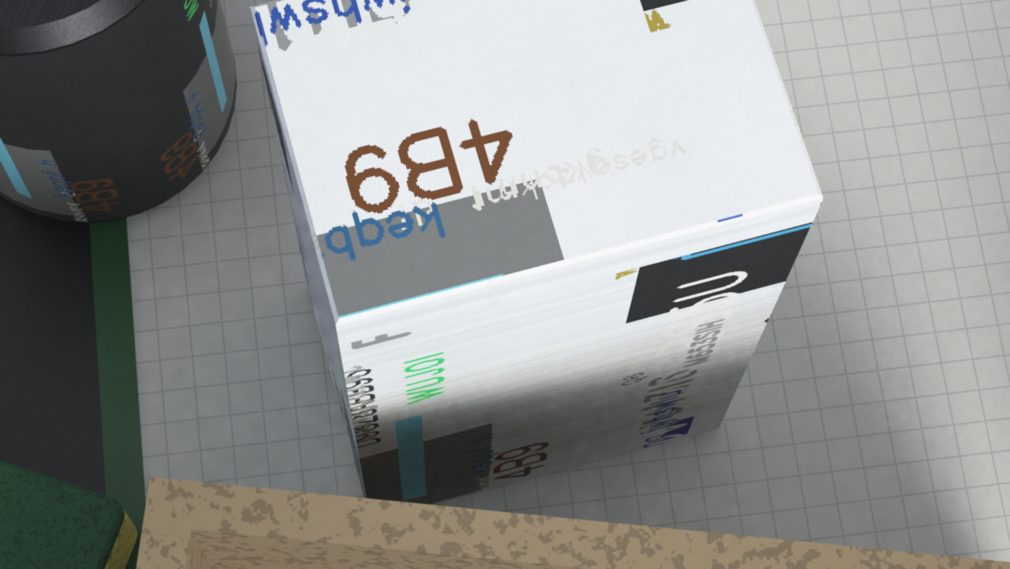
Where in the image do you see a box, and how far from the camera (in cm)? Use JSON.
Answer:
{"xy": [532, 222], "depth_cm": 38.1}

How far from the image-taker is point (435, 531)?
0.406 metres

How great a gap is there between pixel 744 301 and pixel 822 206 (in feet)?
0.427

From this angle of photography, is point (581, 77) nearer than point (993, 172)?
Yes

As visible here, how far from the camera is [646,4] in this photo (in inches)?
15.55

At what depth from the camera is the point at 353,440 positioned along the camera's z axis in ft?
1.570

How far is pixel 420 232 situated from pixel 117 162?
0.512 feet

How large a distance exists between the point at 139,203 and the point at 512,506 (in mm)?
121

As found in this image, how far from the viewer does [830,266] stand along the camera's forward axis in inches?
21.73

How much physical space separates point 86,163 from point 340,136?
142 millimetres

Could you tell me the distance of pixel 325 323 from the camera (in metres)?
0.450

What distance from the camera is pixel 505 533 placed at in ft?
1.332

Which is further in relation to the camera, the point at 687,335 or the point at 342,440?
the point at 342,440

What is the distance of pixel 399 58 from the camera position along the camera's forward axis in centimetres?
39.0

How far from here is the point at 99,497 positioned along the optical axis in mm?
499

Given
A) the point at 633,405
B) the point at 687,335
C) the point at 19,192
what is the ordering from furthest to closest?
the point at 19,192, the point at 633,405, the point at 687,335

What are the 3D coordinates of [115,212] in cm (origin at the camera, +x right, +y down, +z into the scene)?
(-9.8, -1.8, 54.2)

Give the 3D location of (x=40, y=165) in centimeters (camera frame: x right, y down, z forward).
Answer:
(-11.0, -2.8, 51.0)
